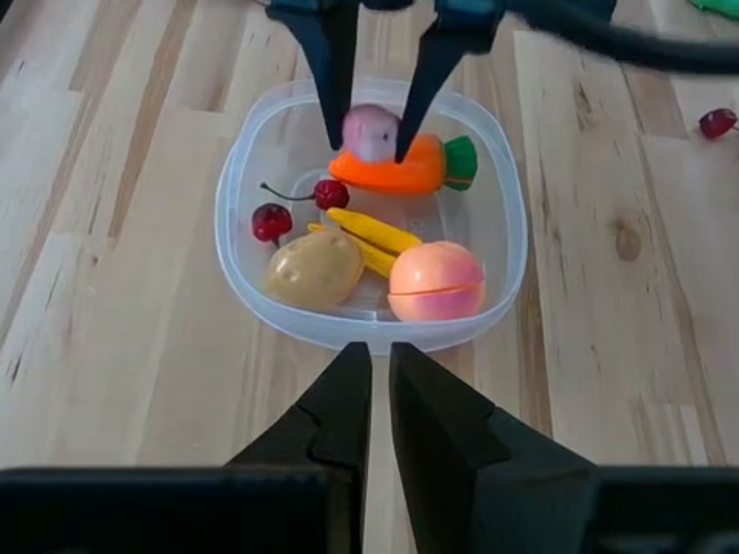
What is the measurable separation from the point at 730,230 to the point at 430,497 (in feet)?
1.289

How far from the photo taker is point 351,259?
279 millimetres

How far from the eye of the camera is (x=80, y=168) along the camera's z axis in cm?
32.4

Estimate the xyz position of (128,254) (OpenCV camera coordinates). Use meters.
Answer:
(-0.150, -0.014, 0.301)

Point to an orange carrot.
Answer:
(388, 170)

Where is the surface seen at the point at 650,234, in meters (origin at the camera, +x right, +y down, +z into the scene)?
(0.197, -0.030, 0.360)

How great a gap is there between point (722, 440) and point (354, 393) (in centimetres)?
31.3

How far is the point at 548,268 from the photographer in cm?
33.6

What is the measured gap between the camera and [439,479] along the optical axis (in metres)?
0.072

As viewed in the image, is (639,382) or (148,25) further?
(148,25)

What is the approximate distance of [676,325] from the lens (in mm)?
330

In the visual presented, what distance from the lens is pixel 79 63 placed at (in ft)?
1.194

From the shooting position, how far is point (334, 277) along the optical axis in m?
0.273

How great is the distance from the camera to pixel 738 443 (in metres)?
0.299

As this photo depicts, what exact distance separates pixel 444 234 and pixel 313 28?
0.541 feet

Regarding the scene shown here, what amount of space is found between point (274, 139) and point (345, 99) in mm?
127

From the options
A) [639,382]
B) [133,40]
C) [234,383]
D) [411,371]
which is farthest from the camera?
[133,40]

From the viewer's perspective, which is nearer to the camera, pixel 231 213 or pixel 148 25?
pixel 231 213

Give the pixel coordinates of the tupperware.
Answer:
(244, 277)
